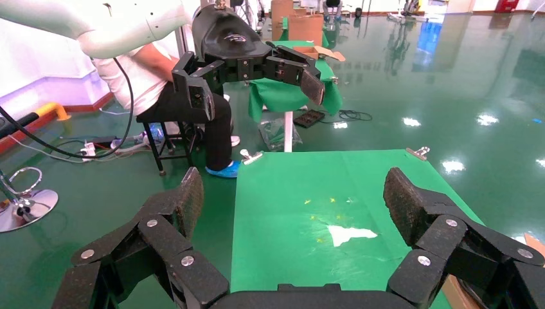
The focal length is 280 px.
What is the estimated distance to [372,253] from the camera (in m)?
0.723
